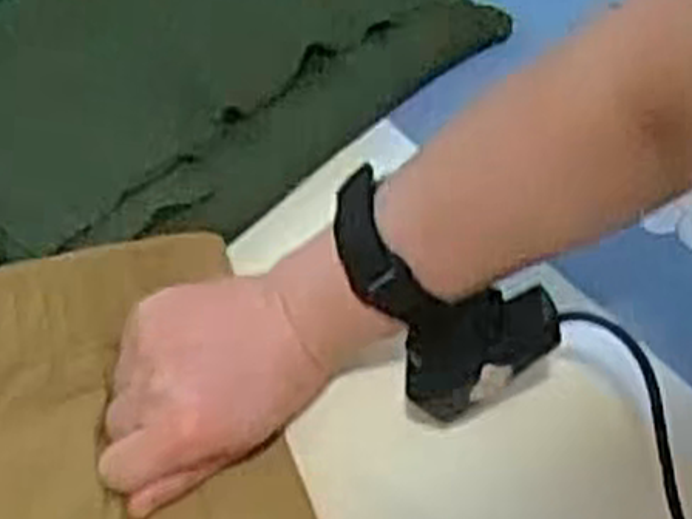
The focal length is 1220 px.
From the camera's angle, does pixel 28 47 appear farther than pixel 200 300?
Yes

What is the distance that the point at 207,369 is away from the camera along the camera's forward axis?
528 mm

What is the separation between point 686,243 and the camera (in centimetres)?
59.1

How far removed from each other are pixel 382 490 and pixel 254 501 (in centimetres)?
5.8

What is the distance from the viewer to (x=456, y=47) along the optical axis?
2.174 ft

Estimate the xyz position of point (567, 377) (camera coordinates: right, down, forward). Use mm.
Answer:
(102, 55, 556)

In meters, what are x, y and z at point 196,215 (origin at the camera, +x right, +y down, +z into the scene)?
(-0.074, -0.022, 0.625)

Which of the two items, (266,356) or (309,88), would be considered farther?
(309,88)

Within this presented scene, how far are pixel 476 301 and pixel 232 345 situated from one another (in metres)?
0.107

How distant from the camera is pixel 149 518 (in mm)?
539

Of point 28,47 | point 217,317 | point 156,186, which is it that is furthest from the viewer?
point 28,47

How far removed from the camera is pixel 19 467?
1.759 feet

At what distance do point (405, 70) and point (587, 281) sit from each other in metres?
0.163

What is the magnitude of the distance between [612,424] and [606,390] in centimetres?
1.7

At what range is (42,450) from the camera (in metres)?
0.541

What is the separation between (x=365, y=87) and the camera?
663 mm

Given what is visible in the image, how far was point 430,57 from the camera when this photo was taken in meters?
0.660

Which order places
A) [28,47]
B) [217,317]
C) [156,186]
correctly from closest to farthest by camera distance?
[217,317] < [156,186] < [28,47]

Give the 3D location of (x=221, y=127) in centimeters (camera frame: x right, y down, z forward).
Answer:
(-6.4, -6.9, 64.8)

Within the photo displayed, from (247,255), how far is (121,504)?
0.147m

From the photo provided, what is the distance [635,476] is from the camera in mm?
524

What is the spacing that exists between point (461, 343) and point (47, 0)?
1.093 ft

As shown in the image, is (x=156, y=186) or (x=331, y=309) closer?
(x=331, y=309)
